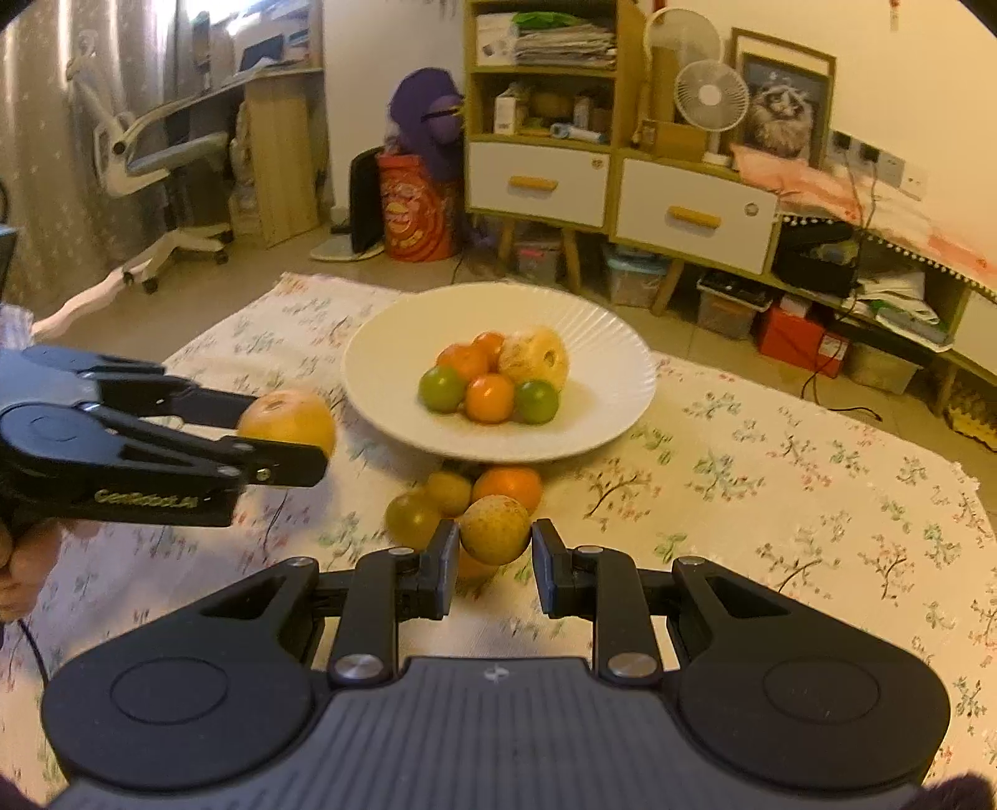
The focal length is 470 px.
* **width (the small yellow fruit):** 2.2 centimetres
